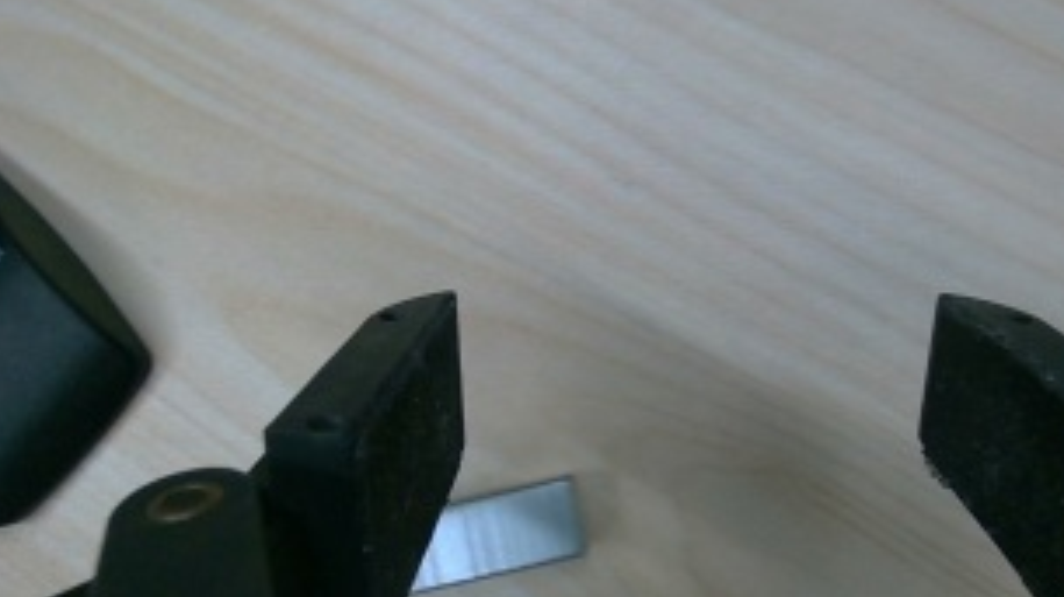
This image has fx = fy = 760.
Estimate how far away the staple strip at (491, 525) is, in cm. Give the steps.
Physical span ≈ 1.1 cm
Edges: (485, 498), (502, 569)
Span in pixels = √((502 - 485)² + (569 - 498)²) = 73 px
Distance from the camera = focal length × physical span / span in pixels = 760 × 1.1 / 73 = 11.5 cm
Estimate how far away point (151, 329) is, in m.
0.138
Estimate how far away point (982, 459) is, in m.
0.085
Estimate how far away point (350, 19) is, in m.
0.146
